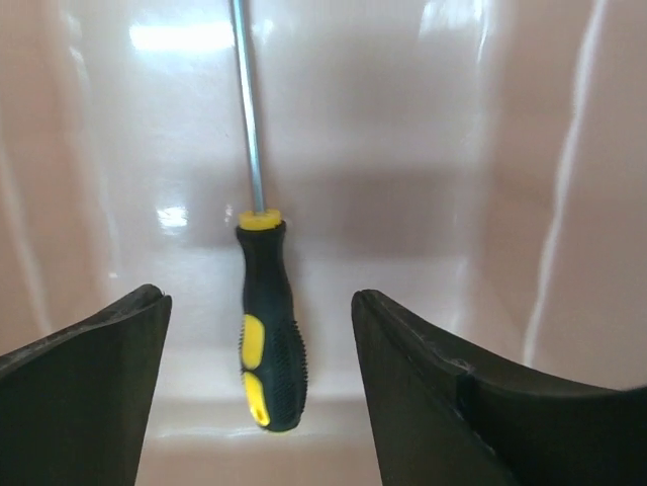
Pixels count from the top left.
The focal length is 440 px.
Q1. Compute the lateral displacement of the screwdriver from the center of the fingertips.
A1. Right: 0.6 centimeters.

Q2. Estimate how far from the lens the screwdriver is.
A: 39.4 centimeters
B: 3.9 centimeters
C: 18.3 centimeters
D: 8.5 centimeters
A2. C: 18.3 centimeters

